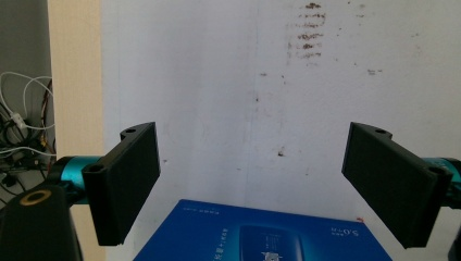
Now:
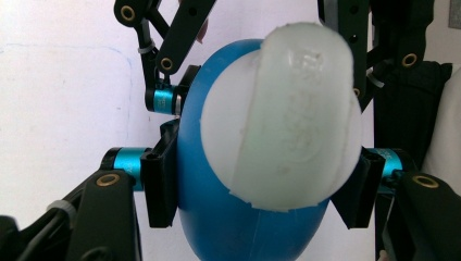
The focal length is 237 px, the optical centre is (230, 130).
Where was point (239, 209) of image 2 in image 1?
out of view
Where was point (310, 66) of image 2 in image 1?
out of view
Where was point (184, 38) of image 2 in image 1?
out of view
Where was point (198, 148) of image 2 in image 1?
out of view
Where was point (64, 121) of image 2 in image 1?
out of view
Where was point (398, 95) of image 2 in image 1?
out of view
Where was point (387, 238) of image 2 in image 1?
on the gripper
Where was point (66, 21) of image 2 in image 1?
out of view
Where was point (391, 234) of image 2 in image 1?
on the gripper
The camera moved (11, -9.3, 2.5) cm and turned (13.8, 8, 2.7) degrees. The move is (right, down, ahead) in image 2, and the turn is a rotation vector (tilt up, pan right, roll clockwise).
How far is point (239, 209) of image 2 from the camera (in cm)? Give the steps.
In image 1: out of view, so can't triangulate
Depth by eye ≈ 7.7 cm
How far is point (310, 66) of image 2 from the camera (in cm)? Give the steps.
In image 1: out of view, so can't triangulate
Depth by eye ≈ 5.6 cm
